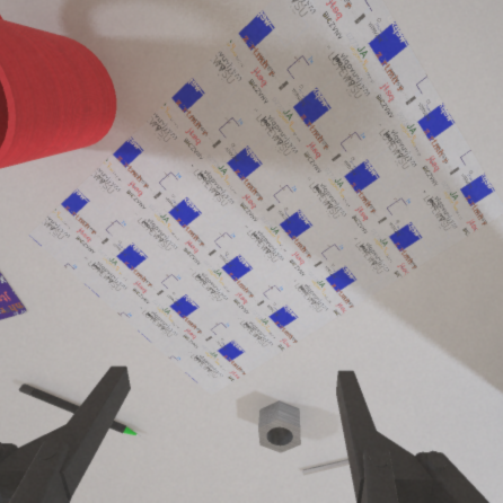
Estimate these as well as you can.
Wrist image vertical direction from the gripper axis for the pen	down
offset from gripper axis to the nut	right: 1.7 centimeters; down: 17.0 centimeters
range to the driver bit from gripper tips	30.4 centimeters
wrist-cam end effector alignment to the spot at (63, 188)	left: 14.4 centimeters; up: 3.7 centimeters
